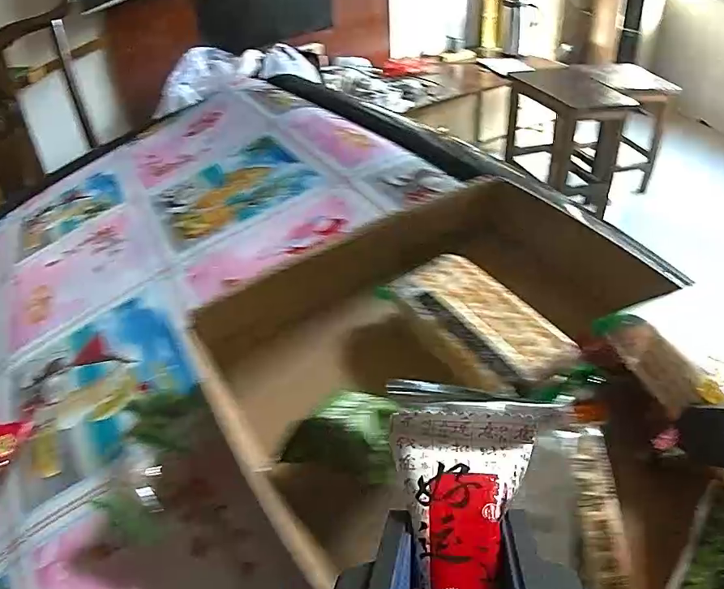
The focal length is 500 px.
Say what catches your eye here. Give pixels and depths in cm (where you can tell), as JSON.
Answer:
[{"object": "cardboard box", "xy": [267, 449]}, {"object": "patterned tablecloth", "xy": [80, 302], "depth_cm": 33.5}]

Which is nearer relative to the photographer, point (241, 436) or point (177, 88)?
point (241, 436)

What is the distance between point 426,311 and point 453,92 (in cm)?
171.8

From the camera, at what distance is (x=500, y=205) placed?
0.305 m

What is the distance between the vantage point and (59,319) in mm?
325

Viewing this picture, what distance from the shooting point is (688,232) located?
1.550 metres

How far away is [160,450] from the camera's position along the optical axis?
8.59 inches

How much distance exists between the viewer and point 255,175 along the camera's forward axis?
0.422 metres

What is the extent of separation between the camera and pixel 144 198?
440 mm

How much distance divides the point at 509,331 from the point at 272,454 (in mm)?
122

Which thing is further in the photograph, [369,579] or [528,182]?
[528,182]

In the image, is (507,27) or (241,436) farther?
(507,27)

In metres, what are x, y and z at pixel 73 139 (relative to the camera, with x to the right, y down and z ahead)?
(-0.701, -0.400, 1.017)

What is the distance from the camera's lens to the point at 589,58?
8.044 ft

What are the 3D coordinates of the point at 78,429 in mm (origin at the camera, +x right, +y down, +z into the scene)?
(-166, 66, 246)

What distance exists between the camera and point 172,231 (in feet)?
1.251

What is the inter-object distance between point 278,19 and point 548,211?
5.505ft

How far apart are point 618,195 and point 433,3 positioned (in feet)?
3.843
